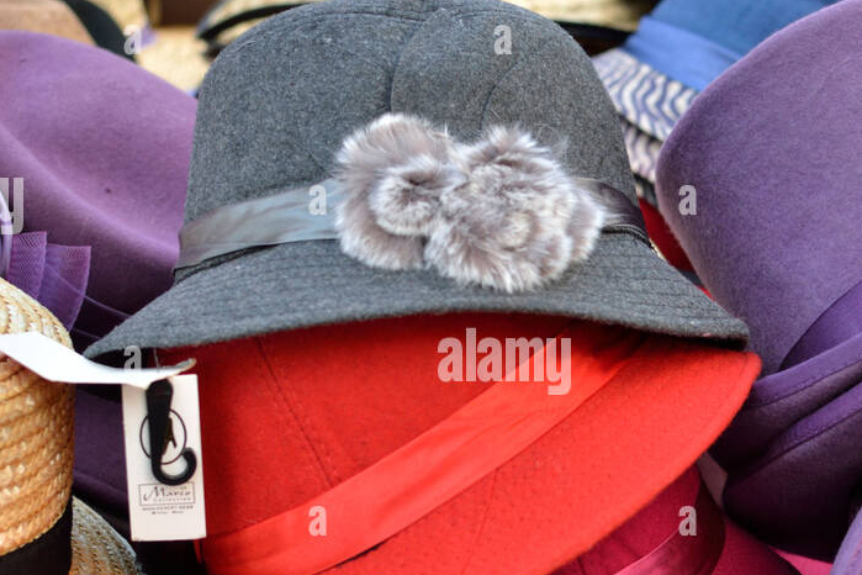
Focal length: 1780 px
1. What's the camera depth reading for the hat crown at (392, 73), in cm? Roughly is fine.
73 cm
